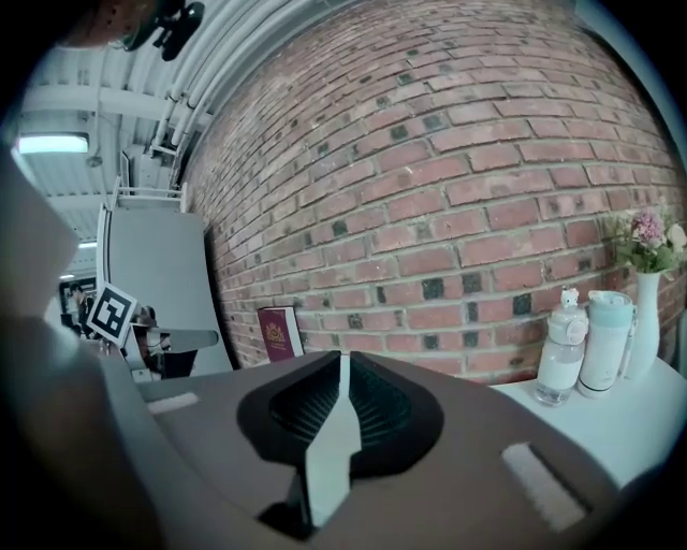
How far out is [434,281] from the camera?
0.971 feet

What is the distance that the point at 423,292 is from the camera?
1.011 ft

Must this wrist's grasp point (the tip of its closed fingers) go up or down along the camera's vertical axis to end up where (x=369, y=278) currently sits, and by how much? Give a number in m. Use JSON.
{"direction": "up", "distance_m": 0.038}

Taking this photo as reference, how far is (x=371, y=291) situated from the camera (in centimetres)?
36.2

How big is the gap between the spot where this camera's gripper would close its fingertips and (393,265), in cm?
25.9

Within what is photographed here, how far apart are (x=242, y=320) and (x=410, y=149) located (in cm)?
90.5

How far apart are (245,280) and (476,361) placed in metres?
0.805

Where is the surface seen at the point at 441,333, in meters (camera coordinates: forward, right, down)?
(0.295, 0.200, 0.127)

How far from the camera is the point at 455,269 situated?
0.274 metres

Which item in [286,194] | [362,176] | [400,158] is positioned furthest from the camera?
[286,194]

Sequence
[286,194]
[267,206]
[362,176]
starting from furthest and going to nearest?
[267,206] → [286,194] → [362,176]

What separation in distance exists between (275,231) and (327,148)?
29.6 centimetres

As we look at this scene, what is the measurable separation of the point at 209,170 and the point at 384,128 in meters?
1.183

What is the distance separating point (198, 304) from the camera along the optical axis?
2.074 feet

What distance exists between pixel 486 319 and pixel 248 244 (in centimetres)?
76.9

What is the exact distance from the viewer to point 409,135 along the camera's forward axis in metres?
0.275

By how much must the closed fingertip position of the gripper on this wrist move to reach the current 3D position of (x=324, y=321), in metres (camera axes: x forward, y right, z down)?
(0.330, -0.051, 0.085)

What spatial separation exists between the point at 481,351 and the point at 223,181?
3.964 feet

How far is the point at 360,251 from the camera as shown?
0.365 meters

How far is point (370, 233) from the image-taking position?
348 mm

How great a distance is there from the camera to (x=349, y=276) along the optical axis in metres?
0.385

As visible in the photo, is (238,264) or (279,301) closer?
(279,301)

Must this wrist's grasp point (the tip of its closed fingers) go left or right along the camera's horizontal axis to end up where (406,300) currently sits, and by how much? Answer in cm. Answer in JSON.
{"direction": "right", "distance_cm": 13.6}

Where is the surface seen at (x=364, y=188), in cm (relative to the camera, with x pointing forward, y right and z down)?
(34.1, 4.3, -19.0)

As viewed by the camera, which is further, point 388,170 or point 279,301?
point 279,301

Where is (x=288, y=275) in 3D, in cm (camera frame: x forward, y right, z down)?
(48.7, -17.8, 1.0)

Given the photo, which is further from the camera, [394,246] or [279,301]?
[279,301]
